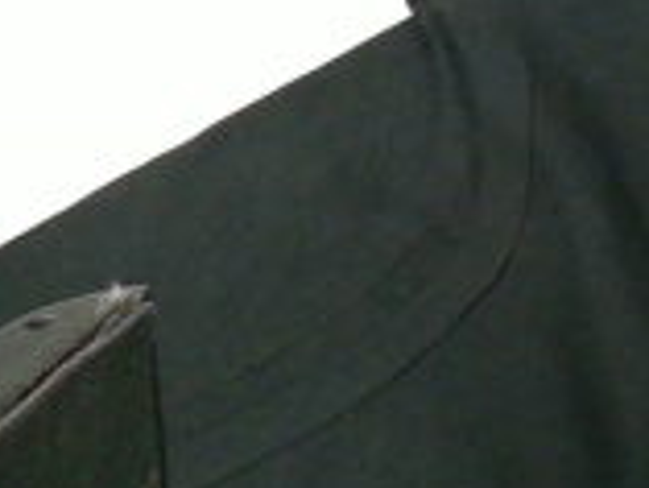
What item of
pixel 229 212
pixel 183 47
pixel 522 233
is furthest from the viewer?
pixel 183 47

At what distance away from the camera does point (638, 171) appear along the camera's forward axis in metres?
0.245

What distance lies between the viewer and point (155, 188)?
29.2 cm

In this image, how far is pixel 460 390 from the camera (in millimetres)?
227

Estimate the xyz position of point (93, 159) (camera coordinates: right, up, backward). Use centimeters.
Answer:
(-7.1, 2.7, -30.7)

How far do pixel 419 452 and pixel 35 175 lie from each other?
6.33 inches

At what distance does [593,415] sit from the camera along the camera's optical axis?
21.4 centimetres

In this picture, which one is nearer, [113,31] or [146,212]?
[146,212]

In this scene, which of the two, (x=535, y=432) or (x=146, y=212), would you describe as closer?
(x=535, y=432)

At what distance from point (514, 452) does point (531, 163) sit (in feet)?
0.286

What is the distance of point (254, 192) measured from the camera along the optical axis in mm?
281

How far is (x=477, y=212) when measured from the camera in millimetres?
254

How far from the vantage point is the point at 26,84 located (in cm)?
33.3

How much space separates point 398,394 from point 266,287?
5.2 centimetres

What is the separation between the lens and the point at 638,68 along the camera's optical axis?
263mm

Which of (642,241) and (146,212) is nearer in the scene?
(642,241)

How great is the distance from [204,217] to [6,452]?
0.212 meters

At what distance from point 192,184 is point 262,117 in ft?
0.101

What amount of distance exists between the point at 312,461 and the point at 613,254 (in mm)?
96

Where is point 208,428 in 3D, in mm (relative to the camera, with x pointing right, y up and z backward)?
(-28, -47, -241)

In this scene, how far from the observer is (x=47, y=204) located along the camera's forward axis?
0.301m

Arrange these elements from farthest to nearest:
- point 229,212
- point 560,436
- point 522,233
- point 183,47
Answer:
point 183,47
point 229,212
point 522,233
point 560,436

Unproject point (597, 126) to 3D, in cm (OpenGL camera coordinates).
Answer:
(8.1, 3.5, -25.7)
